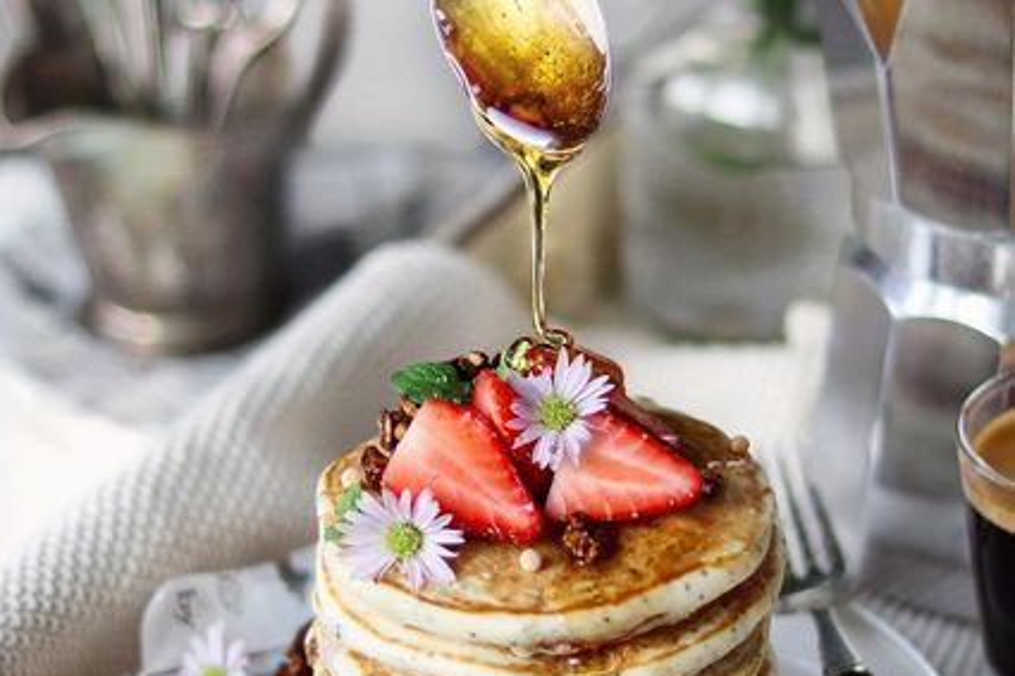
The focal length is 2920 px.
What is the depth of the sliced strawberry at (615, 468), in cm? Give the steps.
Endpoints: (550, 483), (704, 483)
Real size ≈ 3.5 cm
Size in pixels = 704 − 550 = 154 px
Distance from the camera = focal length × real size / size in pixels = 2920 × 3.5 / 154 = 66.4 cm
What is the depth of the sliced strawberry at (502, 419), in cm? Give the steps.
Endpoints: (476, 376), (550, 483)
Real size ≈ 3.0 cm
Size in pixels = √((550 − 476)² + (483 − 376)²) = 130 px
Distance from the camera = focal length × real size / size in pixels = 2920 × 3.0 / 130 = 67.4 cm
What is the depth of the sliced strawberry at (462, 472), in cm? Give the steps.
Endpoints: (393, 452), (542, 532)
Real size ≈ 3.8 cm
Size in pixels = √((542 − 393)² + (532 − 452)²) = 169 px
Distance from the camera = focal length × real size / size in pixels = 2920 × 3.8 / 169 = 65.7 cm
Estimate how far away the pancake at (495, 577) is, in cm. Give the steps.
Endpoints: (320, 571), (773, 508)
Real size ≈ 10.2 cm
Size in pixels = √((773 − 320)² + (571 − 508)²) = 457 px
Distance from the camera = focal length × real size / size in pixels = 2920 × 10.2 / 457 = 65.2 cm
